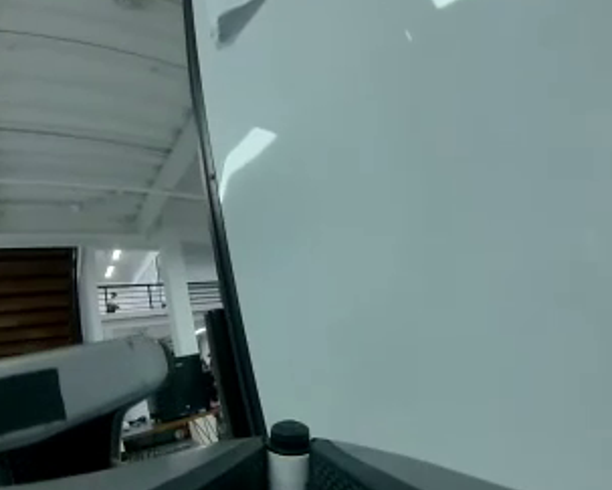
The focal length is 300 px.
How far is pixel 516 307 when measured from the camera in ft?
0.338

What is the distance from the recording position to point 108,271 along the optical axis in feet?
9.576

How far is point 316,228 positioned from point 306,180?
0.031m

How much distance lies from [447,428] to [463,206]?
0.097m

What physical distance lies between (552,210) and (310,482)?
0.131m

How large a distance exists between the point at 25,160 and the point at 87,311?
1.480 metres

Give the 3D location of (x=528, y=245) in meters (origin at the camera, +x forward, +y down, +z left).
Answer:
(0.103, -0.003, -0.084)

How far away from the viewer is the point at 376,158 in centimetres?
15.1

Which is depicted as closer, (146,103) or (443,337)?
(443,337)

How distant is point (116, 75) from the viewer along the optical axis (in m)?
1.558

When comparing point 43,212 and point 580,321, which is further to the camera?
point 43,212

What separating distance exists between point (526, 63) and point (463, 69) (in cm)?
2.7

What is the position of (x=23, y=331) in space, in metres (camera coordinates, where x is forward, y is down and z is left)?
(2.513, 0.824, 3.121)

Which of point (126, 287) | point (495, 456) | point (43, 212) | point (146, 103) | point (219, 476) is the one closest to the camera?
point (219, 476)

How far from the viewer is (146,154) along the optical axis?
2248 millimetres

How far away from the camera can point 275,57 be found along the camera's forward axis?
0.210 meters

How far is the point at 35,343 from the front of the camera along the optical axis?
2613 mm

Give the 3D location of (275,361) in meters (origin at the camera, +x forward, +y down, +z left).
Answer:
(0.190, 0.077, 0.020)

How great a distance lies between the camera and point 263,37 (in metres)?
0.221

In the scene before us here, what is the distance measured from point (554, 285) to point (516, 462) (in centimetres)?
7.3

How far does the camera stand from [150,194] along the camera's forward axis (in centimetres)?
266.9

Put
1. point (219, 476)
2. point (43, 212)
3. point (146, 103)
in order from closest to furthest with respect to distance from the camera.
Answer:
point (219, 476), point (146, 103), point (43, 212)

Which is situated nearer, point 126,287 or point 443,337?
point 443,337
